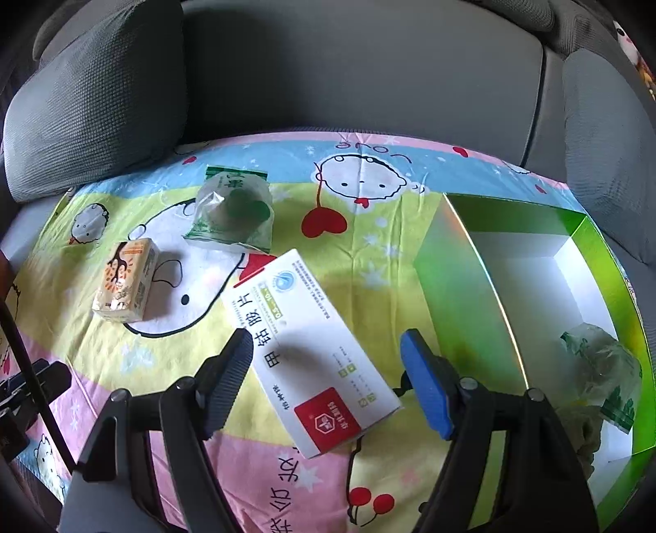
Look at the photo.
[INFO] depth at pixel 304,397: 0.110 m
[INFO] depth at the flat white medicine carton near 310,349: 0.121 m
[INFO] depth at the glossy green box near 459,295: 0.127 m
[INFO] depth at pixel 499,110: 0.344 m
